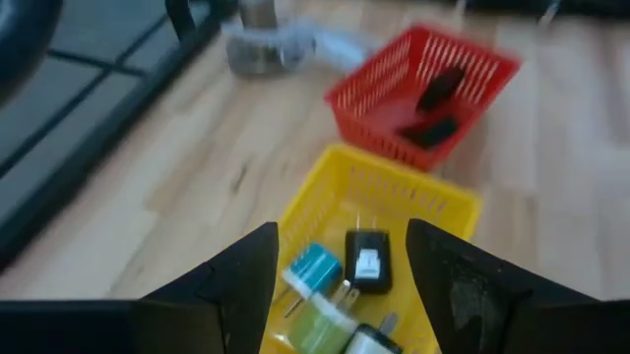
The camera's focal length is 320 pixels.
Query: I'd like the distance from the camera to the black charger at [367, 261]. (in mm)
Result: Roughly 214mm from the viewpoint.
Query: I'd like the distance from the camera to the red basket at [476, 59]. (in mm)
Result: Roughly 306mm from the viewpoint.
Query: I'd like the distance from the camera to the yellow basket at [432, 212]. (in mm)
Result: Roughly 234mm from the viewpoint.
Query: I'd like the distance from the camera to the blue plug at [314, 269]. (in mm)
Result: Roughly 217mm from the viewpoint.
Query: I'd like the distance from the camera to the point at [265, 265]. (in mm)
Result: Roughly 85mm from the viewpoint.
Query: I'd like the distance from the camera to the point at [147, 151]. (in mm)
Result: Roughly 328mm from the viewpoint.
